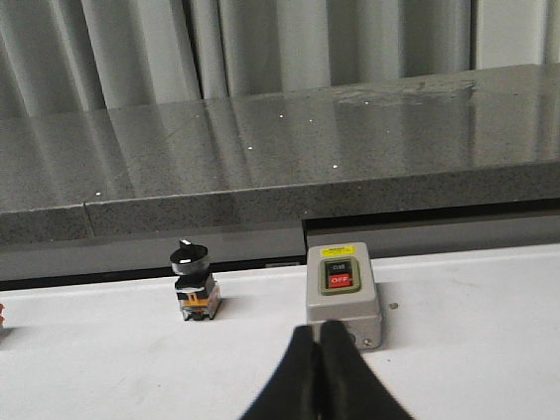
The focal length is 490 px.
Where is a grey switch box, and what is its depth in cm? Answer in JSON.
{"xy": [341, 283], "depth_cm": 39.6}
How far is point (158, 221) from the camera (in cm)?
51.7
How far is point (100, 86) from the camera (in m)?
1.108
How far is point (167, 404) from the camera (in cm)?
36.8
